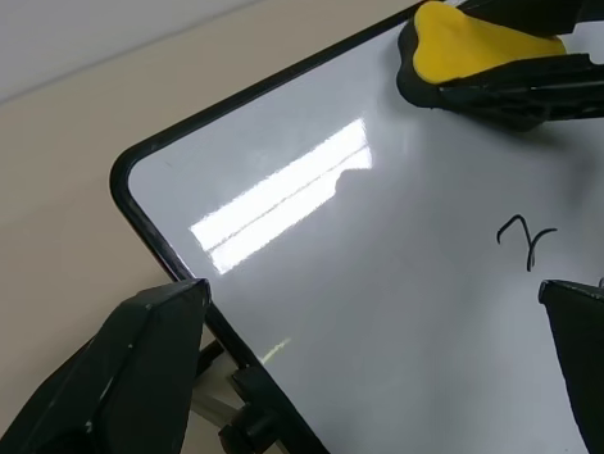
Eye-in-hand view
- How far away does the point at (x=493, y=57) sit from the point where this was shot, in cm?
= 20
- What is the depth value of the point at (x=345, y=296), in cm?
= 17
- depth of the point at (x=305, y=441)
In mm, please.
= 150
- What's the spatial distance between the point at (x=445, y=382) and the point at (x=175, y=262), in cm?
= 10
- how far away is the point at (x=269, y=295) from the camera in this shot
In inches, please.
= 6
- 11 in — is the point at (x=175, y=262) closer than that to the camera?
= yes
